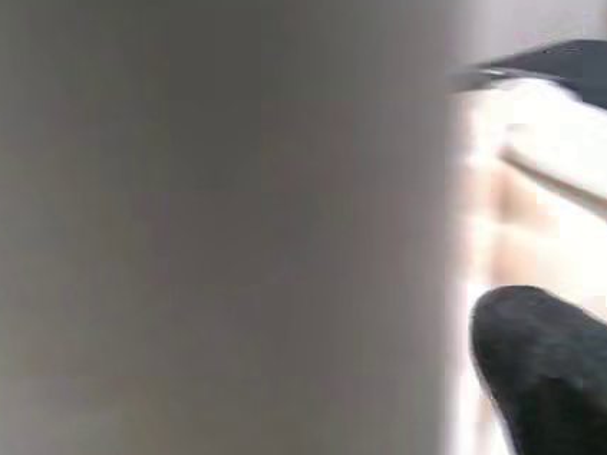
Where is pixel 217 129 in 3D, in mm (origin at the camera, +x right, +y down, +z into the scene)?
(-7, -7, 44)

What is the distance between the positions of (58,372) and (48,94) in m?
0.02

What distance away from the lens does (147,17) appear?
0.136 ft

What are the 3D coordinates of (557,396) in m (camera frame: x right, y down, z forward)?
(0.029, 0.019, 0.067)

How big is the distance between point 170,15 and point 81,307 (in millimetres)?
25

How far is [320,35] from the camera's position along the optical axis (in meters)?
0.04

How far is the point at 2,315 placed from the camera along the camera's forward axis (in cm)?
4.9

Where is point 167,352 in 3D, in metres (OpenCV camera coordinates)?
(-0.012, 0.011, 0.049)

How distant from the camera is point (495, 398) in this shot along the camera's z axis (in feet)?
0.25

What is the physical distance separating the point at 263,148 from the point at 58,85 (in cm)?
1.6

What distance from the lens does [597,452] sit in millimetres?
63

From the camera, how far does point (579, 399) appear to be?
65mm

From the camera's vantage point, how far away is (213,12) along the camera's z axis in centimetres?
4.2

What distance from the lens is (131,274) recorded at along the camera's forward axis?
1.83 inches

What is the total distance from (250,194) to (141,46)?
0.01 metres

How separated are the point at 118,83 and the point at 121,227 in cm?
1.1

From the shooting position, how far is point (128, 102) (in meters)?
0.04
